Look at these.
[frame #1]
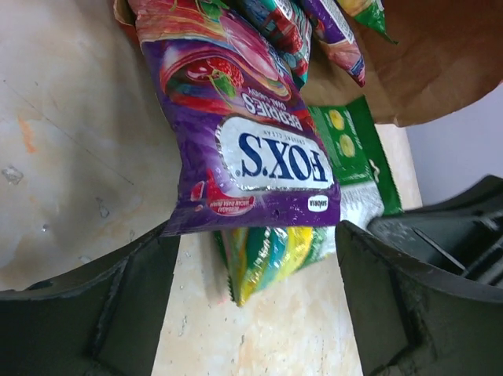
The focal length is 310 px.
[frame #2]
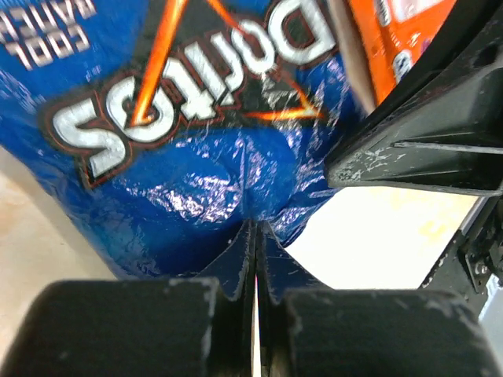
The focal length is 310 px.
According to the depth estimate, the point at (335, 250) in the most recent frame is 22.6 cm from the camera.
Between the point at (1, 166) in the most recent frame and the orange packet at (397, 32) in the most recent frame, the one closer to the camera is the point at (1, 166) in the most recent frame.
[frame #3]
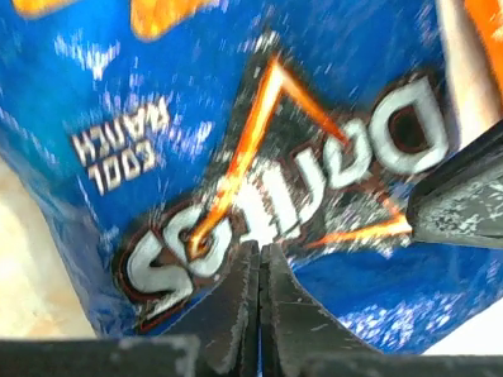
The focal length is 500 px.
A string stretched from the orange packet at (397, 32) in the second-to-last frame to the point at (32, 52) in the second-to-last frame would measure 22.6 cm.
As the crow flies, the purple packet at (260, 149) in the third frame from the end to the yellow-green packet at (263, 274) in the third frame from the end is 8.7 cm.
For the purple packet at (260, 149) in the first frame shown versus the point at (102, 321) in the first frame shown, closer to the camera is the point at (102, 321) in the first frame shown.
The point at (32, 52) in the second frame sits 10.2 cm from the camera.
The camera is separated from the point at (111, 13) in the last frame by 14.6 cm.
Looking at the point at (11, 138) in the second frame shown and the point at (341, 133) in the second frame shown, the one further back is the point at (341, 133) in the second frame shown.
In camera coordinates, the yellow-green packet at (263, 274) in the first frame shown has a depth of 18.9 cm.
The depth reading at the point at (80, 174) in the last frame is 13.5 cm.
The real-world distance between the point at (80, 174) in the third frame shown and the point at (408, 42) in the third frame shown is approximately 12.0 cm.
